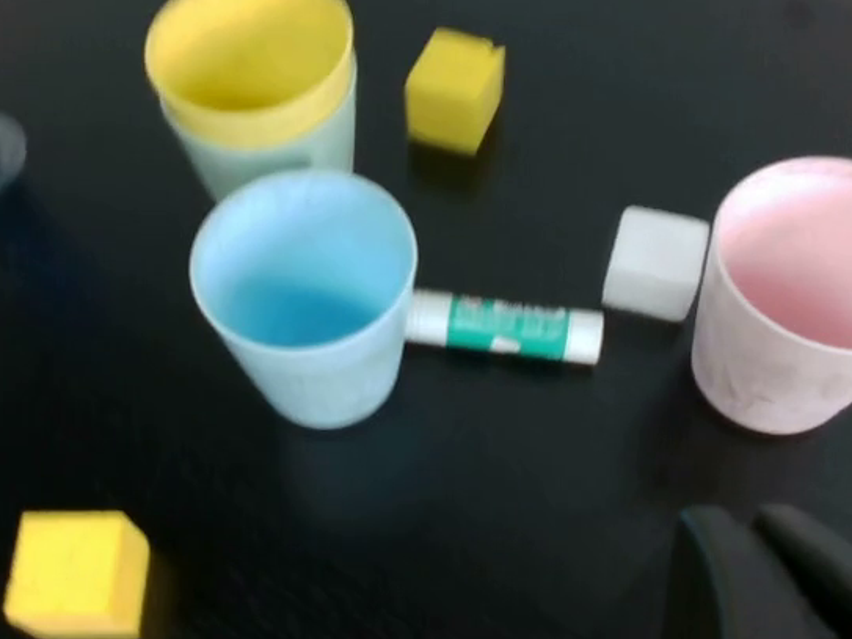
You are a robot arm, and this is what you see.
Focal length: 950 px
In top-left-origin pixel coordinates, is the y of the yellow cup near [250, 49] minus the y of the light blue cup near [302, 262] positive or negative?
negative
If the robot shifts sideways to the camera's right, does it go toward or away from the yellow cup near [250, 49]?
away from
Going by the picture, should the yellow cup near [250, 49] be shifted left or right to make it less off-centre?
right
